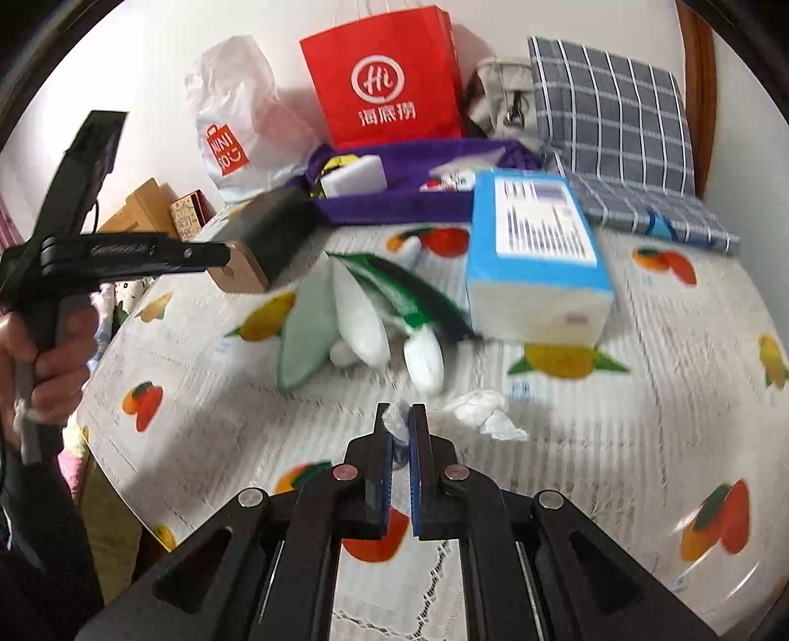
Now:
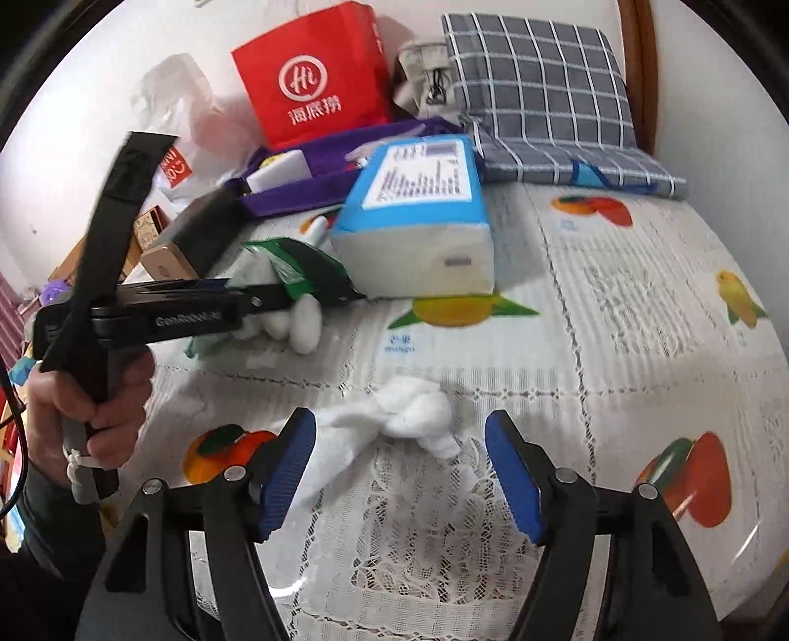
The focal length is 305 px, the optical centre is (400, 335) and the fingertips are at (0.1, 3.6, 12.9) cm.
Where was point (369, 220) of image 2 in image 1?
[505, 270]
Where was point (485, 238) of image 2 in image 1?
[607, 304]
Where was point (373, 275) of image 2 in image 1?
[496, 320]
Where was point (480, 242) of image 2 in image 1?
[601, 306]
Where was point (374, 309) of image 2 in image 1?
[488, 351]
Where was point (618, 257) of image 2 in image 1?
[687, 317]
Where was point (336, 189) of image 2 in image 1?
[422, 207]
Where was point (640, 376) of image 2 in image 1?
[701, 431]
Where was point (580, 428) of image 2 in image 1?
[658, 474]
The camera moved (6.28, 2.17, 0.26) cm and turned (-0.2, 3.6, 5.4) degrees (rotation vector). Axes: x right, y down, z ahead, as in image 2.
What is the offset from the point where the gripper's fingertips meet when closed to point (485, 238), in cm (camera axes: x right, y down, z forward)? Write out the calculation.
Same point in image 1: (607, 304)
Lens distortion: too large to triangulate
Depth ≈ 14.9 cm
Right of the camera ≈ 4.4 cm
Down from the camera ≈ -5.0 cm
From the fingertips = (right, down, depth) - fingertips = (4.4, -5.0, 14.9) - (0.1, 3.6, 12.9) = (4.3, -8.6, 2.0) cm
Between the fingers? no
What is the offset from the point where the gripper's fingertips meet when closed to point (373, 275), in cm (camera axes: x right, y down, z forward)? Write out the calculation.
Same point in image 1: (496, 320)
Lens distortion: small
Corrected for the turn = (496, 320) rotated by (0.2, -3.6, -5.4) degrees = (474, 311)
Parallax in x = 474 - 373 = 101 px
Pixels from centre = 474 - 400 = 74 px
Depth = (focal length * move right - pixels from centre * move ahead) / parallax = (305 * 6.28 - 74 * 0.26) / 101 = (1915.4 - 19.24) / 101 = 1896.16 / 101 = 18.8 cm
Right of the camera = (x - centre x) * depth / focal length = (373 - 400) * 18.8 / 305 = -1.7 cm
Down from the camera = (y - centre y) * depth / focal length = (275 - 335) * 18.8 / 305 = -3.7 cm
From the fingertips = (right, down, depth) - fingertips = (-1.7, -3.7, 18.8) - (0.1, 3.6, 12.9) = (-1.8, -7.3, 5.9) cm
Between the fingers? no
